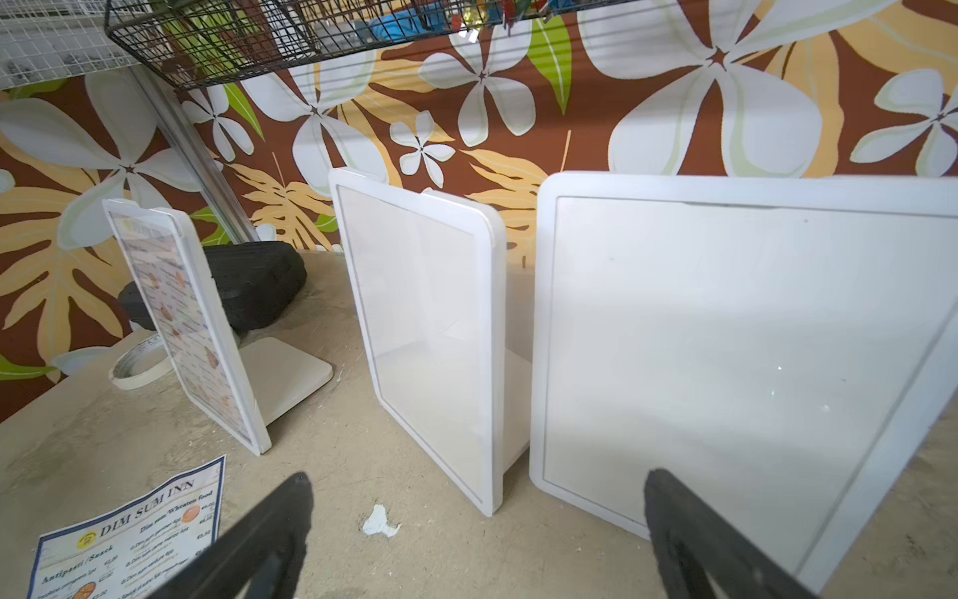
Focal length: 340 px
the menus at pixel (118, 554) L-R distance from jaws (centimetres) ... 30.6 left
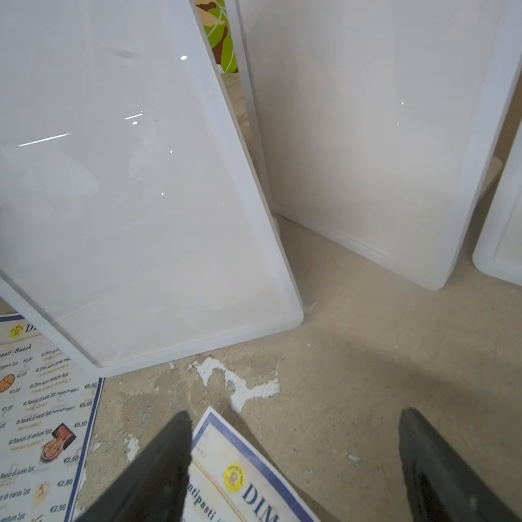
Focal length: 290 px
the menus at pixel (3, 472) L-R distance from jaws (centimetres) ... 20.3 left
